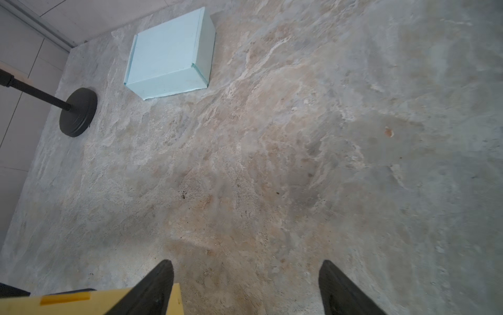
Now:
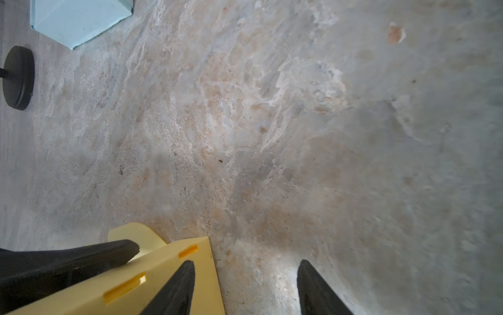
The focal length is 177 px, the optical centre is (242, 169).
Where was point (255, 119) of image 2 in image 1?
[305, 168]
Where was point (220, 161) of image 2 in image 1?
[277, 193]
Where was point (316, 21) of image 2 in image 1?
[343, 118]
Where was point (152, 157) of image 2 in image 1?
[216, 187]
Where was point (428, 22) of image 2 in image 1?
[404, 130]
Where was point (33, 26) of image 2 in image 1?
[125, 83]
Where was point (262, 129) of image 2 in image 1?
[309, 174]
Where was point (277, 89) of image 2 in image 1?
[320, 151]
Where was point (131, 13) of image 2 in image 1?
[206, 87]
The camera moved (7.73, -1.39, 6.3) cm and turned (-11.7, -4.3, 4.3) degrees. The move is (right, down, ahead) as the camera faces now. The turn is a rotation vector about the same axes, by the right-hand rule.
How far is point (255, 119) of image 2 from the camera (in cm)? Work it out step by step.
In image 1: (305, 168)
Lens distortion: small
With the camera's turn undone = (305, 168) rotated by (11.7, 4.3, -4.3) degrees = (321, 125)
Parallax in x = 321 - 255 = 66 px
Pixels from centre = 321 - 242 = 79 px
Depth = (focal length × move right - pixels from centre × move ahead) / parallax = (177 × 7.73 - 79 × 6.3) / 66 = (1368.21 - 497.7) / 66 = 870.51 / 66 = 13.2 cm
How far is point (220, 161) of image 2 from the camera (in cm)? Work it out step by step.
In image 1: (277, 193)
Lens distortion: small
With the camera's turn undone = (277, 193) rotated by (11.7, 4.3, -4.3) degrees = (291, 154)
Parallax in x = 291 - 220 = 71 px
Pixels from centre = 291 - 242 = 49 px
Depth = (focal length × move right - pixels from centre × move ahead) / parallax = (177 × 7.73 - 49 × 6.3) / 71 = (1368.21 - 308.7) / 71 = 1059.51 / 71 = 14.9 cm
